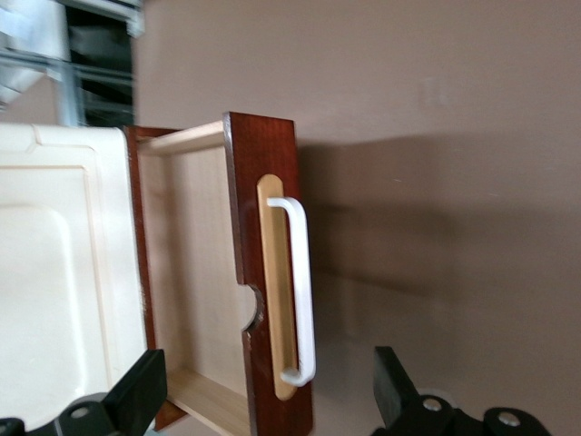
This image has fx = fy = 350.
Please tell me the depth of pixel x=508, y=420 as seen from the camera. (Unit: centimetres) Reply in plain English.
The distance between the lens and pixel x=508, y=420 is 9.3 cm.
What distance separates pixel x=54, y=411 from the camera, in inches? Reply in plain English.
Seen from the camera, pixel x=54, y=411 lies at a depth of 13.4 in.
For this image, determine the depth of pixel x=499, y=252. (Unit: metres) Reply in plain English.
Pixel x=499, y=252 lies at roughly 0.320 m from the camera.
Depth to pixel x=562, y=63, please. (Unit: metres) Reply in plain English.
Pixel x=562, y=63 sits 0.272 m from the camera.
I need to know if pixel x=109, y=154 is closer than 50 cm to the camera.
yes
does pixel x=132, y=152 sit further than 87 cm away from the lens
no
